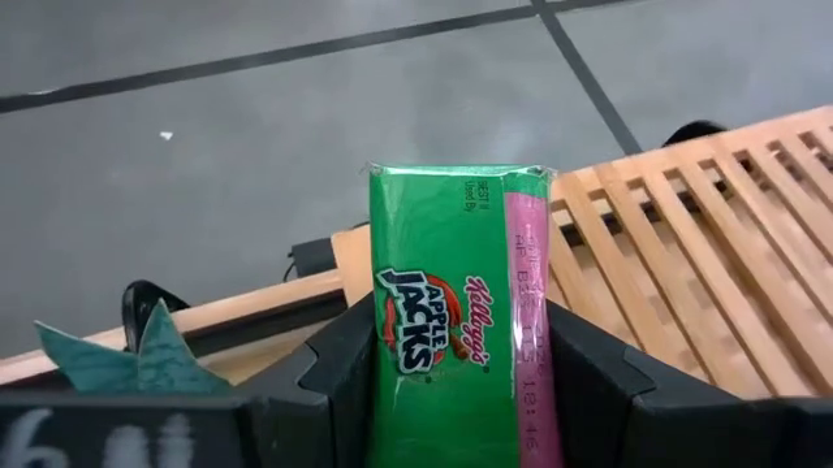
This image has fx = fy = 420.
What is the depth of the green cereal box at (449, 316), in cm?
7.7
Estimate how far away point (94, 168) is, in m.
1.387
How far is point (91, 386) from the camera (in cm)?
17.3
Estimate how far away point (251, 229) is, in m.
1.327
